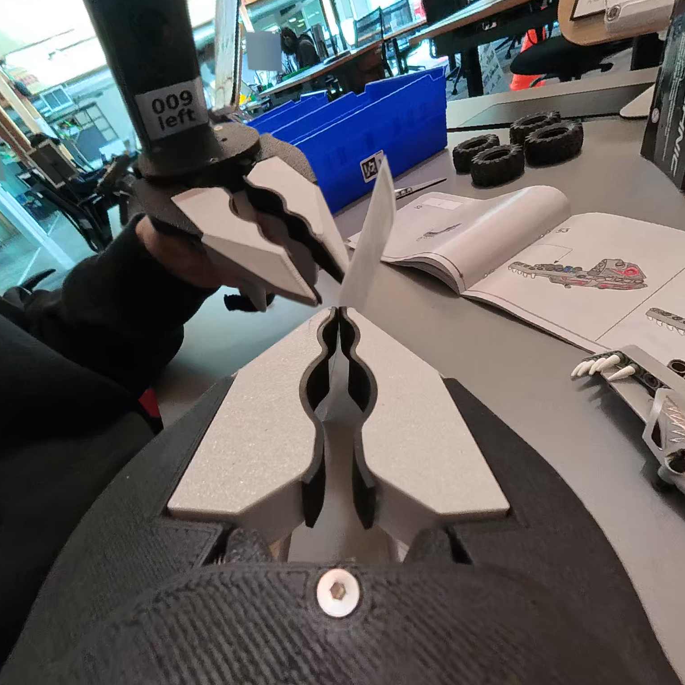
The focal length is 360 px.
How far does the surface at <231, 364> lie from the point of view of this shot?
32.6 centimeters.
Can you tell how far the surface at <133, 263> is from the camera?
27.9 centimeters.
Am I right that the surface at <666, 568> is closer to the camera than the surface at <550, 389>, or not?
Yep.
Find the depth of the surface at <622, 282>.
23.3 centimeters.
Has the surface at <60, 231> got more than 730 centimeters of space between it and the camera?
Nope.
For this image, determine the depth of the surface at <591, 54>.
176.5 centimeters.
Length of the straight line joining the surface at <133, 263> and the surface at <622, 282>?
34.6 centimeters.
